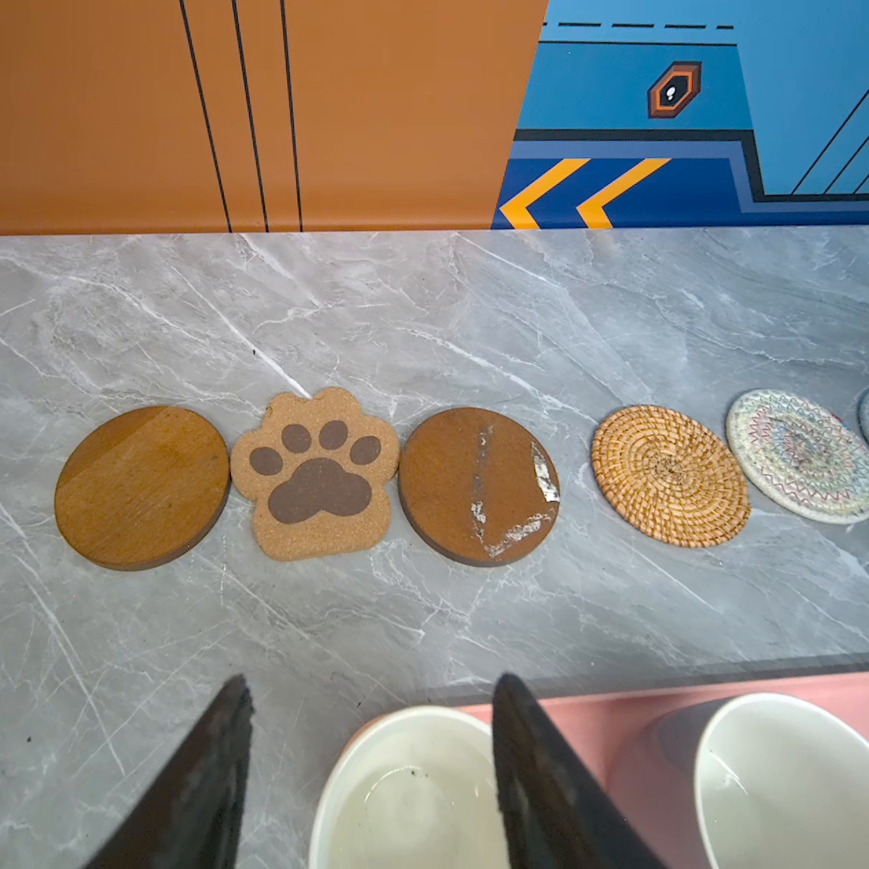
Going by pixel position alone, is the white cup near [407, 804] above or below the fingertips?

below

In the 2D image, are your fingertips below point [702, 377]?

yes

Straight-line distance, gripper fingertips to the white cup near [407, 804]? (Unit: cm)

19.3 cm

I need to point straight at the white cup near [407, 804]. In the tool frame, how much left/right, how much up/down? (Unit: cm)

right by 1.9 cm / down by 17.7 cm

